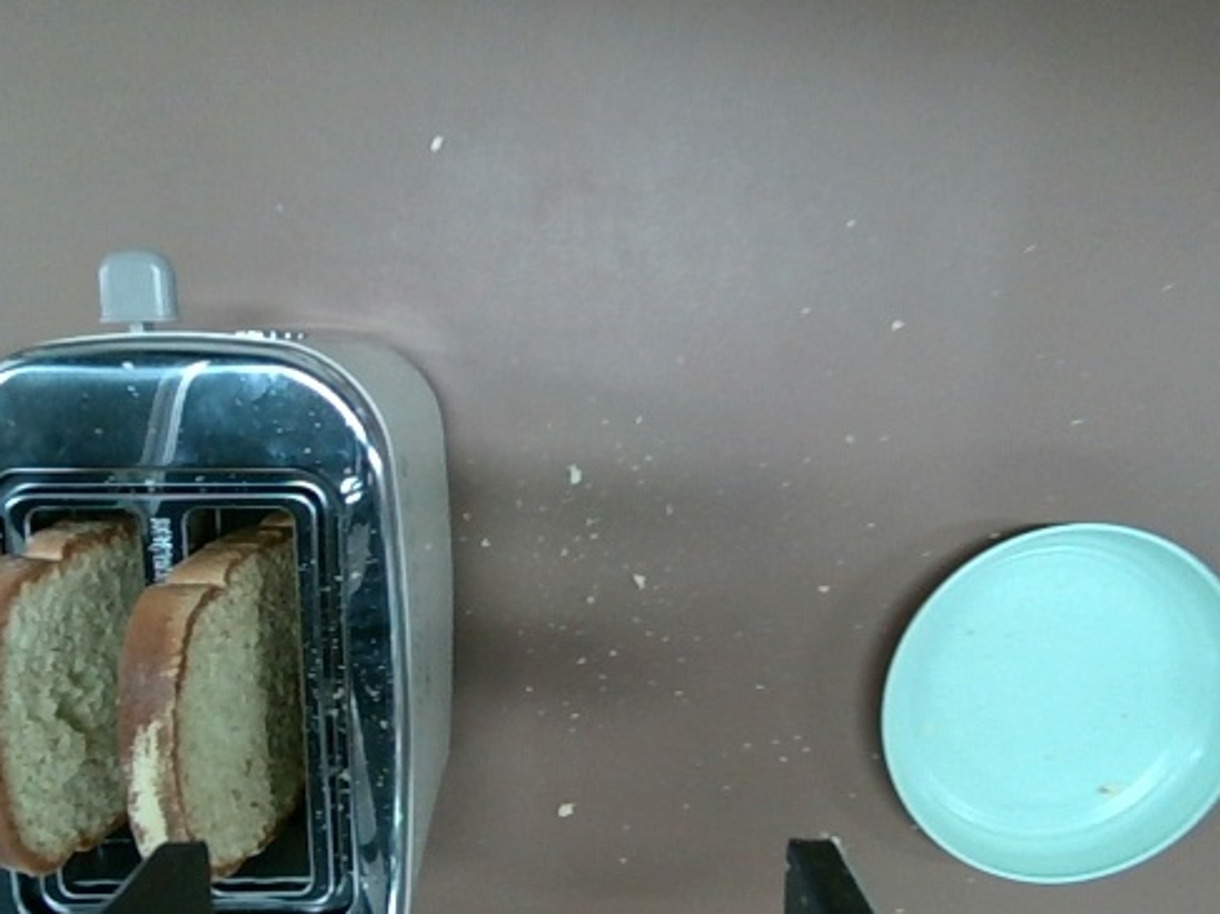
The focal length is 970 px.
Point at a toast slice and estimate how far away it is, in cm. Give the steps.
Position in the image: (36, 795)
Edges: (21, 869), (51, 527)
Size in pixels = √((51 - 21)² + (869 - 527)²) = 343 px
Real size ≈ 10.5 cm
Depth = focal length × real size / size in pixels = 970 × 10.5 / 343 = 29.7 cm
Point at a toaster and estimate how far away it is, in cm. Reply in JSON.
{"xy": [196, 434], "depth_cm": 31.2}
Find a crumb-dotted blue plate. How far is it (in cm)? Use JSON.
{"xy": [1070, 689], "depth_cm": 52.3}
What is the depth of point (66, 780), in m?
0.31
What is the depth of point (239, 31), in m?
0.47
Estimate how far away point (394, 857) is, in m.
0.35
